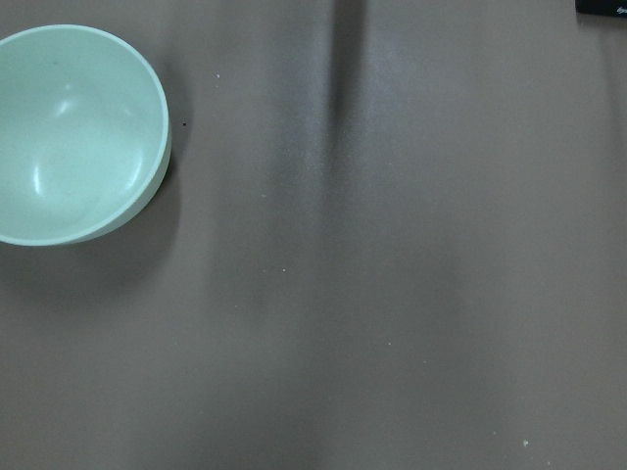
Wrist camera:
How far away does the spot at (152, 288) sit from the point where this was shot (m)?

~0.296 m.

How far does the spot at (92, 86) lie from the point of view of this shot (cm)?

~30.5 cm.

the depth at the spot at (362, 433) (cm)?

~27.9 cm.

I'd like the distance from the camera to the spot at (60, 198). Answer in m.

~0.302 m.

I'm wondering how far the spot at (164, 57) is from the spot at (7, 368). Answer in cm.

~23.4 cm.

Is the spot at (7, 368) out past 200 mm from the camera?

Yes.

